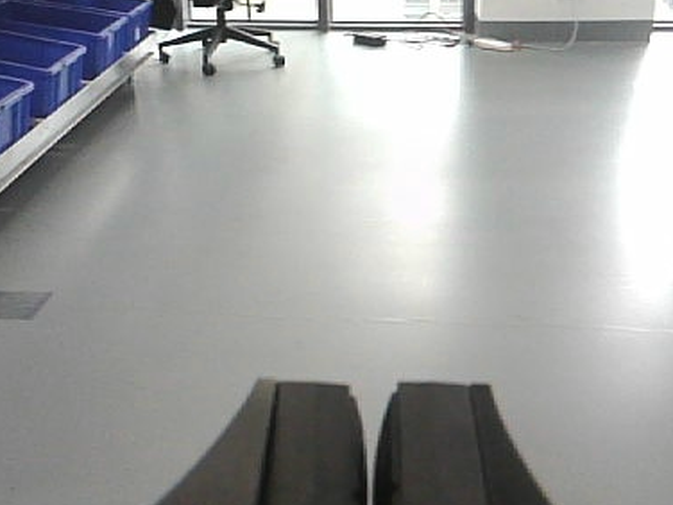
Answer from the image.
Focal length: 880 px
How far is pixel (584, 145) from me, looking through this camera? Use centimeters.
Depth: 303cm.
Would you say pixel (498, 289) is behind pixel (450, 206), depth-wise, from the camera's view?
no
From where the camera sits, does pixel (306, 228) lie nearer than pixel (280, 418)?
no
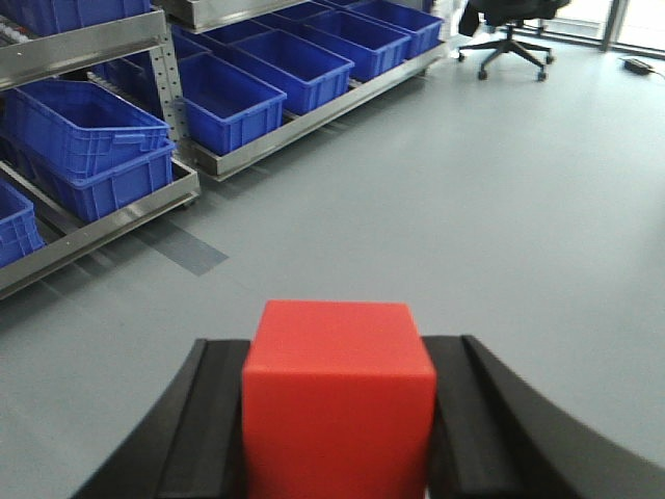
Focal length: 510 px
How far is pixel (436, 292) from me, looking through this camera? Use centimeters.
Depth: 161cm.
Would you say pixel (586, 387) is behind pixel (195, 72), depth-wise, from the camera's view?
no
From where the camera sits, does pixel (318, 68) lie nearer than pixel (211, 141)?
no
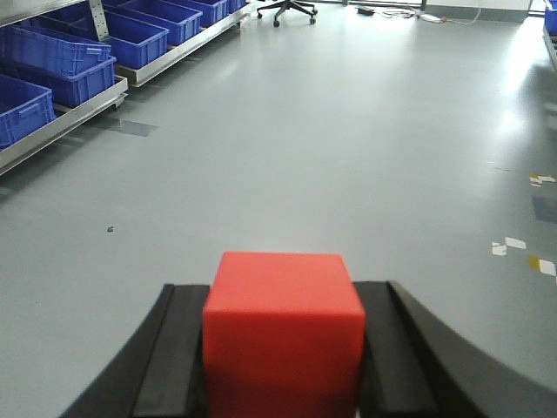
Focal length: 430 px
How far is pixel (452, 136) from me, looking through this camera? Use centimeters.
Depth: 221cm.
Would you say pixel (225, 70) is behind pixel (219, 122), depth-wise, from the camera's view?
yes
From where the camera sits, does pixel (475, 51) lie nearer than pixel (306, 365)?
no
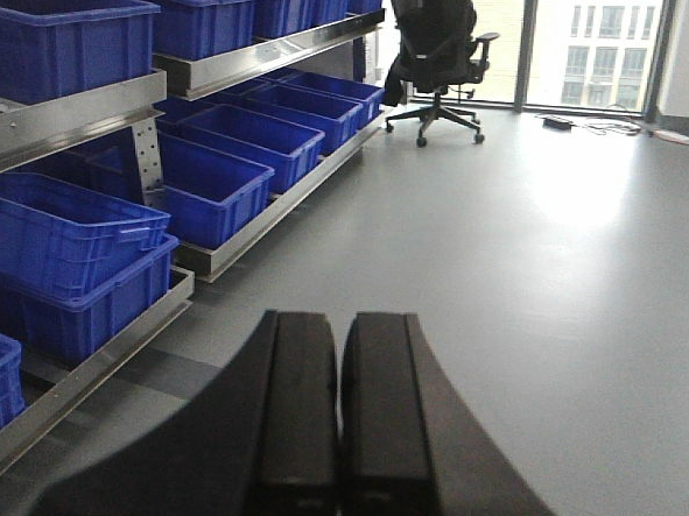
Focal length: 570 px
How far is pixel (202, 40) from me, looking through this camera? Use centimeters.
Depth: 148cm.
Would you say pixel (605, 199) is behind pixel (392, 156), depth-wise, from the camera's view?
no
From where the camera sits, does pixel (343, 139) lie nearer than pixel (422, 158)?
yes
